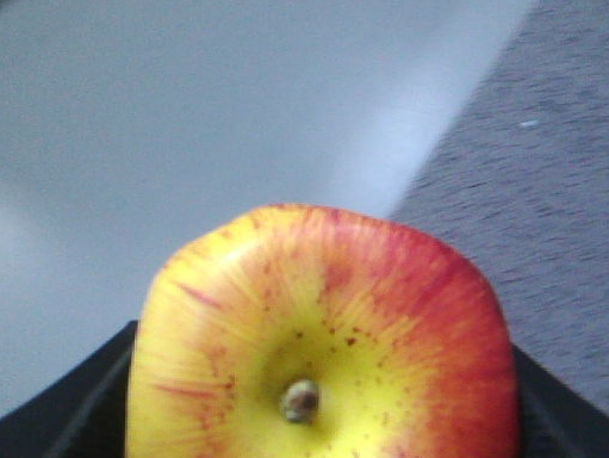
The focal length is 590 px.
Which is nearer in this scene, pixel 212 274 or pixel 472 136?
pixel 212 274

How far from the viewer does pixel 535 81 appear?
338 millimetres

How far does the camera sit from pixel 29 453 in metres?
0.076

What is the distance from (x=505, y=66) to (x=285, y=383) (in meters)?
0.303

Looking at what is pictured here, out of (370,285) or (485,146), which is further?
(485,146)

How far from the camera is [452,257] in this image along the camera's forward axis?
0.327ft

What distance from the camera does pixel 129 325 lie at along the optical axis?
10.9 centimetres

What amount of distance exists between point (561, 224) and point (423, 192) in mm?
70

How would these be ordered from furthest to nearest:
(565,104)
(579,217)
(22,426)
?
(565,104) > (579,217) > (22,426)

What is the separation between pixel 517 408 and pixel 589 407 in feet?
0.034

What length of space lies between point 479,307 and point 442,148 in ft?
0.778

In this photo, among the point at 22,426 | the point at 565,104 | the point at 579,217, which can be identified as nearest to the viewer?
the point at 22,426

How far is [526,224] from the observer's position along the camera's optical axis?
29.7 centimetres

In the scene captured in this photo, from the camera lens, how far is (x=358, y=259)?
95 mm

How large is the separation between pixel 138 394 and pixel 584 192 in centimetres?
27.6

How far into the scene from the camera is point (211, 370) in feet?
0.297

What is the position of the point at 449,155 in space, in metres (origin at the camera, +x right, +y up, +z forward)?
(0.079, 0.040, 0.319)

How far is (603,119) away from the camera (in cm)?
32.4

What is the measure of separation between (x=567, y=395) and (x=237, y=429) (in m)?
0.052

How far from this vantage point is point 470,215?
11.85 inches

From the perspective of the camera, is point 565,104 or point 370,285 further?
point 565,104

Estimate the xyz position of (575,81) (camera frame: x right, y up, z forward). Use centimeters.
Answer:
(15.5, 8.5, 33.6)

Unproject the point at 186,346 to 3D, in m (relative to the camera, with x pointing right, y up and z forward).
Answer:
(-0.018, -0.018, 0.091)
